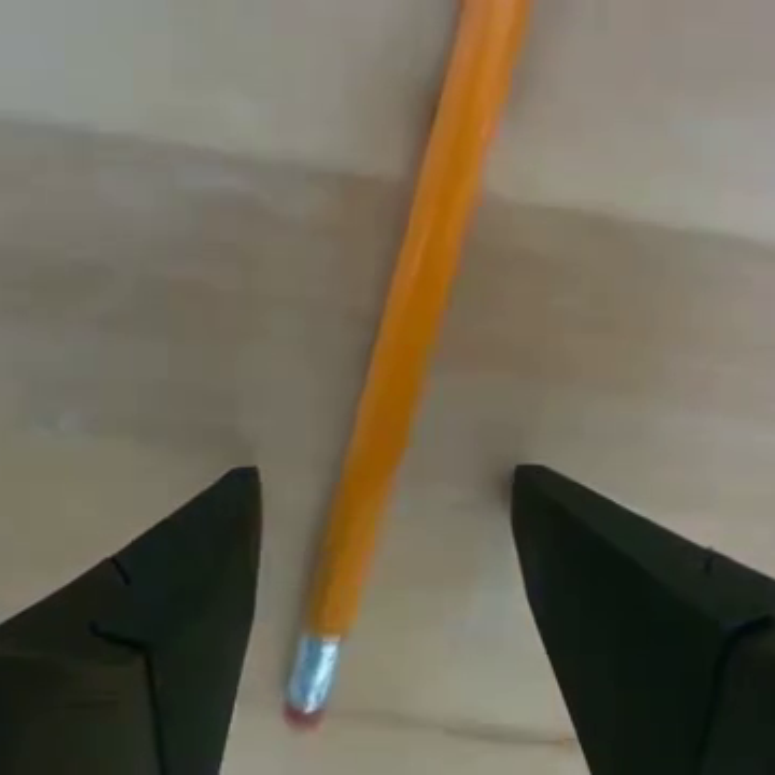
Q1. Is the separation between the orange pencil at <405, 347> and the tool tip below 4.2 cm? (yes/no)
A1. yes

